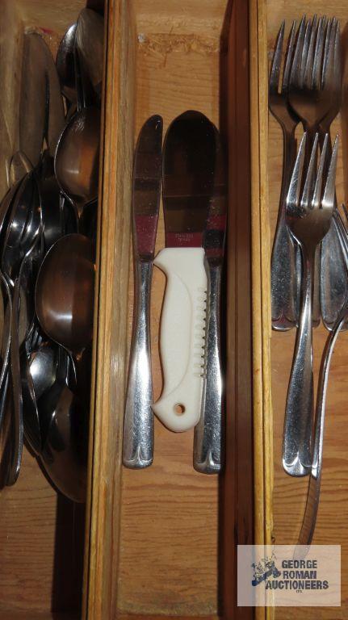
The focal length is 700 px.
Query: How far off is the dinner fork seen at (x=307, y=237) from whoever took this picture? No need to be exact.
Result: 41 cm
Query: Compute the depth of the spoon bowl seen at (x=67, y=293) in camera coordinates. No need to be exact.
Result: 40 cm
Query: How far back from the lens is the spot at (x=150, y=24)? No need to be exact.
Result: 46 cm
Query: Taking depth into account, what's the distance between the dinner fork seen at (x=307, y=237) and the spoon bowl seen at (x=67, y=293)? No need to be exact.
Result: 14 cm
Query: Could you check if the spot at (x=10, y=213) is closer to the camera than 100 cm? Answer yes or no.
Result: yes
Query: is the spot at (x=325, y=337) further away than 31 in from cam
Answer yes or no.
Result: no
